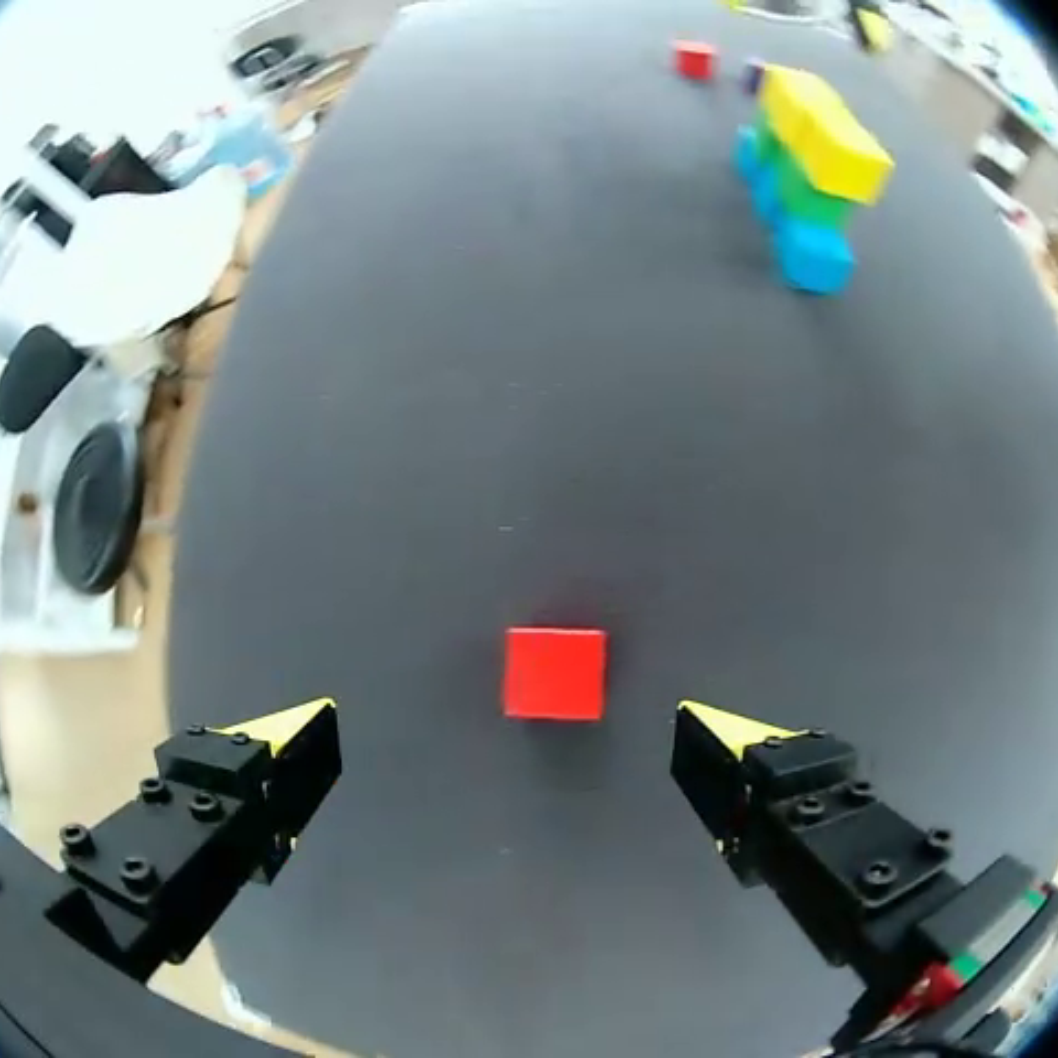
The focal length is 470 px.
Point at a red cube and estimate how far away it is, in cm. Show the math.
Location: (554, 673)
Edges: (504, 672), (605, 676)
Size in the image = √((605 − 504)² + (676 − 672)²) = 101 px
True size ≈ 3.4 cm
Distance from the camera = focal length × true size / size in the image = 470 × 3.4 / 101 = 15.8 cm
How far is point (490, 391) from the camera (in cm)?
20.1
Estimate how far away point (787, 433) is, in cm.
17.6
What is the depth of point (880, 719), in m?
0.148
